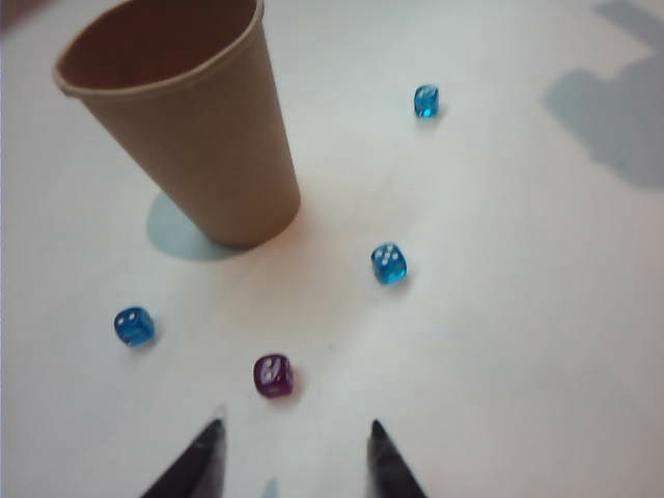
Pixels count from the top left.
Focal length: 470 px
The distance between the lens and the spot at pixel (232, 141) is 17.2 centimeters.
Depth-wise, of the spot at pixel (556, 45) and the spot at pixel (286, 184), the nearer is the spot at pixel (286, 184).
Measured from the camera, the farther of the spot at pixel (635, 137) and the spot at pixel (51, 469) is the spot at pixel (635, 137).
The camera depth at the spot at pixel (523, 222) is 20.1 centimeters.
From where the picture was taken, the spot at pixel (93, 423) is about 18.5 centimeters away.
Taking depth into account, the spot at pixel (635, 137) and the spot at pixel (523, 222) are 7.1 centimeters apart.
Measured point to point, the spot at pixel (51, 469) and the spot at pixel (556, 45) are 31.7 centimeters apart.
